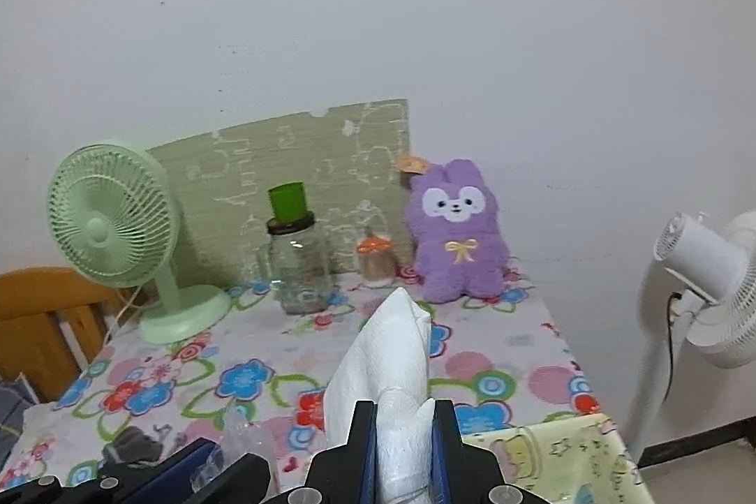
Does the purple plush bunny exceed the width that fits between gripper fingers opened to 0.081 meters? Answer: Yep.
Measured from the camera's view, what's the offset of the green lid at <290, 206> from the white floor fan at <744, 273> in left/right, up/down and forward/back? Answer: 0.705 meters left, 0.082 meters up, 0.034 meters forward.
Imagine someone sliding the green lid over to the green desk fan at <112, 200>. Right or left, in the image? Answer: Left.
The white floor fan at <744, 273>: which way does the purple plush bunny have to move to get there, right or left? Answer: Right.
